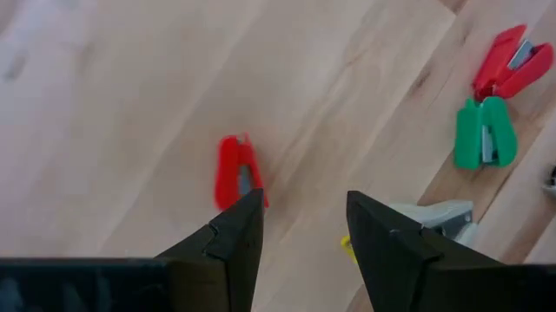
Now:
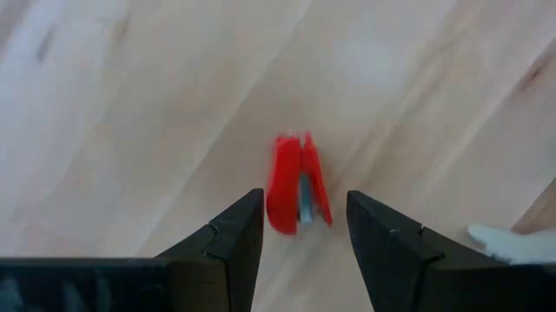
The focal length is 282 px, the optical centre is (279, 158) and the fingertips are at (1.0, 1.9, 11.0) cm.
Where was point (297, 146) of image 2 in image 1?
[236, 143]
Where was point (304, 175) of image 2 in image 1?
[243, 168]
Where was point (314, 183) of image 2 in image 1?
[252, 174]
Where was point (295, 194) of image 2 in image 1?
[236, 184]
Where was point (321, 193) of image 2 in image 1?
[258, 183]
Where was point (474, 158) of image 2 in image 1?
[382, 149]
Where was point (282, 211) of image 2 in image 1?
[227, 199]
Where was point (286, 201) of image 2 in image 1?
[230, 190]
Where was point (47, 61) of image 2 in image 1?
[19, 80]
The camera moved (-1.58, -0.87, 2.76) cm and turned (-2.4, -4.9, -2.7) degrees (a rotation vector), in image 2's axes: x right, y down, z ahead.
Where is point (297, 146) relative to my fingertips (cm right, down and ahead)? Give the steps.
Same point in image 1: (236, 143)
Lens distortion: small
Corrected for the turn = (236, 143) rotated by (2.4, 4.9, 2.7) degrees = (261, 130)
Shift in x = 261 − 297 = -36 px
Pixels from centre = 261 − 279 = -18 px
Depth = (focal length × move right − pixels from centre × move ahead) / shift = (282 × (-1.58) − (-18) × 2.76) / (-36) = (-445.56 − (-49.68)) / (-36) = -395.88 / (-36) = 11.0 cm
Right of the camera = (x − centre x) × depth / focal length = (297 − 279) × 11.0 / 282 = 0.7 cm
Down from the camera = (y − centre y) × depth / focal length = (146 − 158) × 11.0 / 282 = -0.5 cm
From the fingertips = (right, down, depth) − fingertips = (0.7, -0.5, 11.0) − (1.0, 1.9, 11.0) = (-0.3, -2.4, 0.0) cm
Between the fingers? no
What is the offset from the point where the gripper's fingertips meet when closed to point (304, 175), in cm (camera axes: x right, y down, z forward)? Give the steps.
Same point in image 1: (243, 168)
Lens distortion: small
Corrected for the turn = (243, 168) rotated by (2.4, 4.9, 2.7) degrees = (267, 155)
Shift in x = 267 − 304 = -37 px
Pixels from centre = 267 − 279 = -12 px
Depth = (focal length × move right − pixels from centre × move ahead) / shift = (282 × (-1.58) − (-12) × 2.76) / (-37) = (-445.56 − (-33.12)) / (-37) = -412.44 / (-37) = 11.1 cm
Right of the camera = (x − centre x) × depth / focal length = (304 − 279) × 11.1 / 282 = 1.0 cm
Down from the camera = (y − centre y) × depth / focal length = (175 − 158) × 11.1 / 282 = 0.7 cm
From the fingertips = (right, down, depth) − fingertips = (1.0, 0.7, 11.1) − (1.0, 1.9, 11.0) = (0.0, -1.2, 0.1) cm
Between the fingers? maybe
